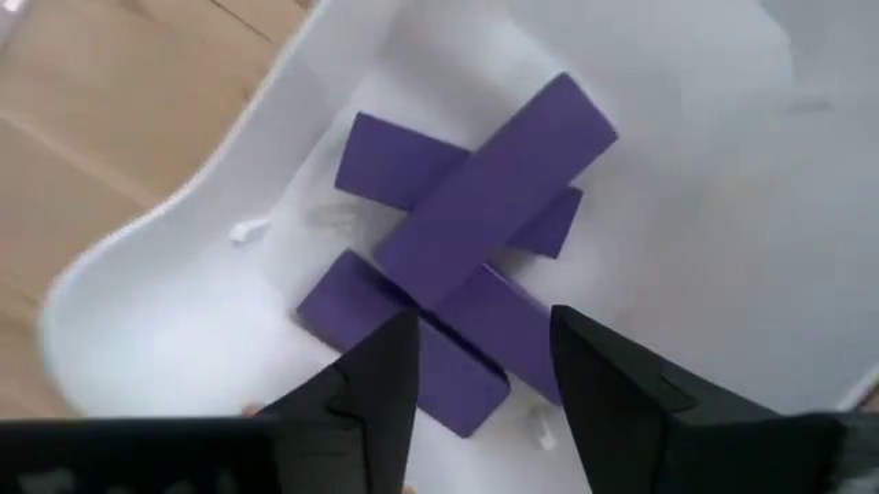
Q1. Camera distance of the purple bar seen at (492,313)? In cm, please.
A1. Approx. 14.7 centimetres.

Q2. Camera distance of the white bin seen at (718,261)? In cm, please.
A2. Approx. 16.4 centimetres.

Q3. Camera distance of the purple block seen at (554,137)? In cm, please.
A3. Approx. 12.8 centimetres.

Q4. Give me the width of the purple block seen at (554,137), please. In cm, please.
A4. Approx. 2.5 centimetres.

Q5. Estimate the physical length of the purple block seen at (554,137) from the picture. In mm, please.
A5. Approx. 77 millimetres.

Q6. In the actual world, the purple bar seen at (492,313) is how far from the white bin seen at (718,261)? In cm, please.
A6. Approx. 8.9 centimetres.

